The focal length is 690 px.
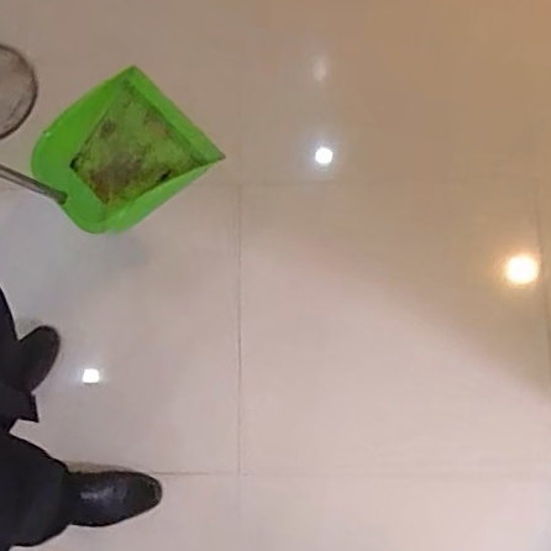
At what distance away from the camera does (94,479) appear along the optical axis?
1.226m

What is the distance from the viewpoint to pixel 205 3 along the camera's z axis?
2.129 m

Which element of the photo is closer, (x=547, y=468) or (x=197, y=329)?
(x=547, y=468)

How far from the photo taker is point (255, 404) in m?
1.357

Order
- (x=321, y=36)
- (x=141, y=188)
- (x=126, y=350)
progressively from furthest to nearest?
(x=321, y=36) → (x=126, y=350) → (x=141, y=188)

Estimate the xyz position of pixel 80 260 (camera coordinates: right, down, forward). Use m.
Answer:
(-0.404, -0.031, 1.404)

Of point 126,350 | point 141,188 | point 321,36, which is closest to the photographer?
point 141,188

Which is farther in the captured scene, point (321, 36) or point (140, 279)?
point (321, 36)

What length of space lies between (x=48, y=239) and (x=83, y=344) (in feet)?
0.755

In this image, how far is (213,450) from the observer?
130.2cm

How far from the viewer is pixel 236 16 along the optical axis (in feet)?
7.074

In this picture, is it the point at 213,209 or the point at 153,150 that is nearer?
the point at 153,150

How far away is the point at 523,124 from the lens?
2390mm

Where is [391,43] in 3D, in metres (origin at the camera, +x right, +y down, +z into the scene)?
(0.338, -0.690, 2.226)

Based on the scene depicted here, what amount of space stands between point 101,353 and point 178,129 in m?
0.466

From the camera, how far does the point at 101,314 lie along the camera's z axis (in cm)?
138.3

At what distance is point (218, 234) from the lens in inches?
56.48

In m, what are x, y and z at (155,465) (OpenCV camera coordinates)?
(-0.230, 0.362, 1.271)

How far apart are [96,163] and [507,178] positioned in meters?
1.683

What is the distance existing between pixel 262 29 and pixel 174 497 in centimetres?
148.8

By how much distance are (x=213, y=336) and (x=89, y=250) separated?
1.025 ft

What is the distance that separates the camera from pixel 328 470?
1291 mm

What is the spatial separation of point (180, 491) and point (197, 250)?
1.607 ft
